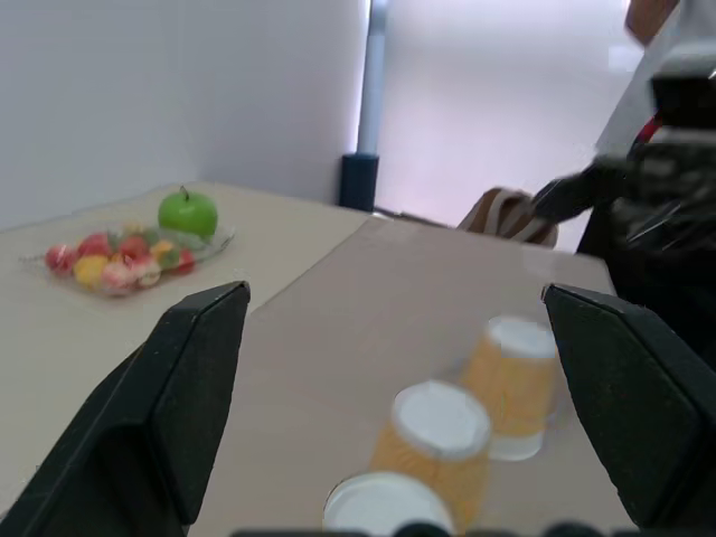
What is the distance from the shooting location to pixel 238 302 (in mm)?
93

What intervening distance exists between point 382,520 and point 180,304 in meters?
0.135

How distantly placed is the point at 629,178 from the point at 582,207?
0.030 meters

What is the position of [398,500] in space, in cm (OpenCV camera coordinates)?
(1.7, 9.4, 17.9)

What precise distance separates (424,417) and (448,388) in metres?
0.028

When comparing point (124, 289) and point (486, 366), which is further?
point (124, 289)

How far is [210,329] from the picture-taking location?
7.8cm

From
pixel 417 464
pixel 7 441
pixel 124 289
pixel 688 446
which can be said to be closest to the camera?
pixel 688 446

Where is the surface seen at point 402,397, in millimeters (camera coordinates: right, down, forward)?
(24, 69, 238)

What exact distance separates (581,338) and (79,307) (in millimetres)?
480

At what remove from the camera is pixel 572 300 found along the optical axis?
89 mm

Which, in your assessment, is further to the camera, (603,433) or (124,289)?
(124,289)

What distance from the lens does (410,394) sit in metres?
0.241

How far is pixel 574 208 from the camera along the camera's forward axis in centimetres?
26.3

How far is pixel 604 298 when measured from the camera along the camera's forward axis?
8.3 cm

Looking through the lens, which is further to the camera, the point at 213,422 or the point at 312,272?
the point at 312,272

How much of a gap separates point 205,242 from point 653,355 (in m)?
0.560

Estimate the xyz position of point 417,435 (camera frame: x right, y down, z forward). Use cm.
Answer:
(2.9, 8.1, 21.4)

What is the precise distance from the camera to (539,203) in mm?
261

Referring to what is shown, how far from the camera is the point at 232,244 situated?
25.14 inches

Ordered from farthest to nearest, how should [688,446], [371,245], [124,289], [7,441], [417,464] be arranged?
[371,245] → [124,289] → [7,441] → [417,464] → [688,446]

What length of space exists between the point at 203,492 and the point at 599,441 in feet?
0.233

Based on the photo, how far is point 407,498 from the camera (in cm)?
18.0
